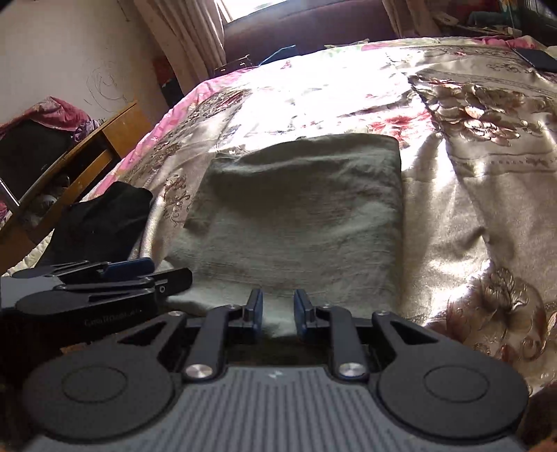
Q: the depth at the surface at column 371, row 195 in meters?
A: 0.195 m.
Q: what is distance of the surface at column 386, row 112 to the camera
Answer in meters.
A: 0.329 m.
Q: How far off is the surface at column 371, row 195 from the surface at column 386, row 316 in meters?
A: 0.135 m.
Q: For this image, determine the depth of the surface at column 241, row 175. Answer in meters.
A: 0.255 m.
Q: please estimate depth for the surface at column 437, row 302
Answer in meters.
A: 0.142 m.
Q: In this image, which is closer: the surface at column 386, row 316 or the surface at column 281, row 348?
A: The surface at column 386, row 316.
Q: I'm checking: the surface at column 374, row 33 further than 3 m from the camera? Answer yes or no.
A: No.
